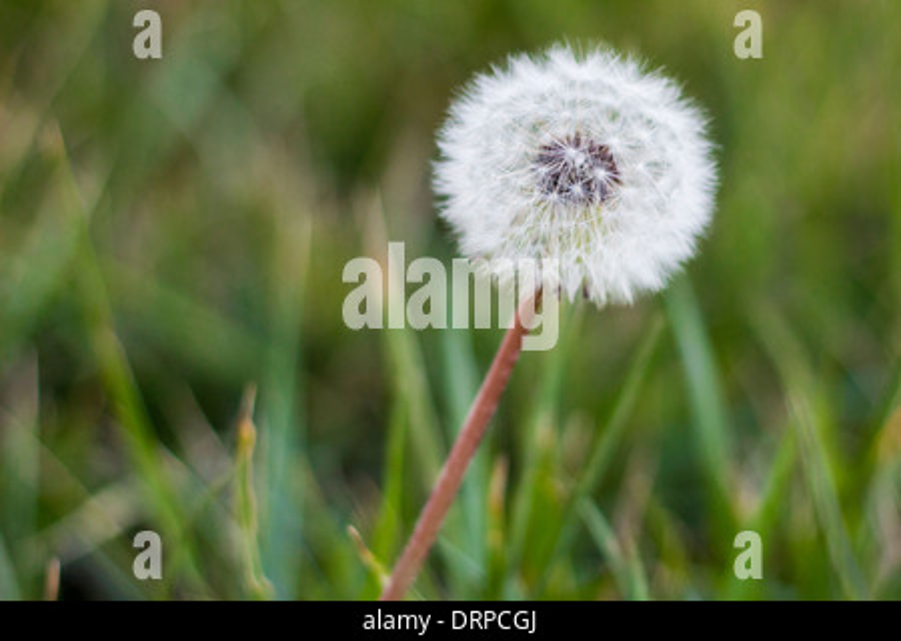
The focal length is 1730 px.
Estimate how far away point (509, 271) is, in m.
0.252
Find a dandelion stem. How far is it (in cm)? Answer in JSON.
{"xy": [461, 455], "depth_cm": 25.0}
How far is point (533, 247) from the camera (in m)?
0.255
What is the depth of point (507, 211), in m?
0.259
